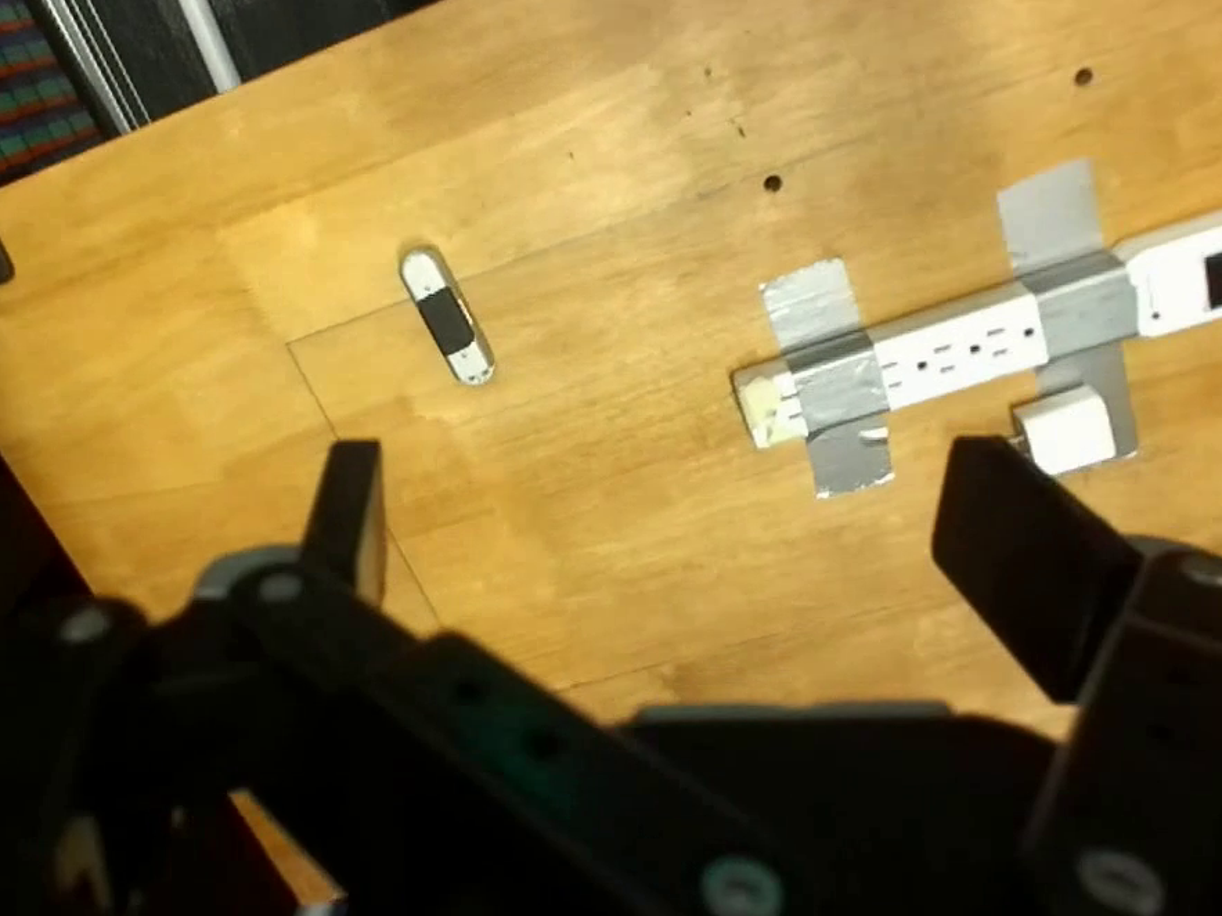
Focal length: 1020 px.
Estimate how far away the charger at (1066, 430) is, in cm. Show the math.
Actual size ≈ 4.8 cm
Endpoints: (1054, 394), (1080, 468)
Apparent size = sqrt((1080 - 1054)^2 + (468 - 394)^2) = 78 px
Distance from the camera = focal length * actual size / apparent size = 1020 * 4.8 / 78 = 62.8 cm
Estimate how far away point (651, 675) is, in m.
0.706
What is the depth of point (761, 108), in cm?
54.2
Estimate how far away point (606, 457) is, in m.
0.641
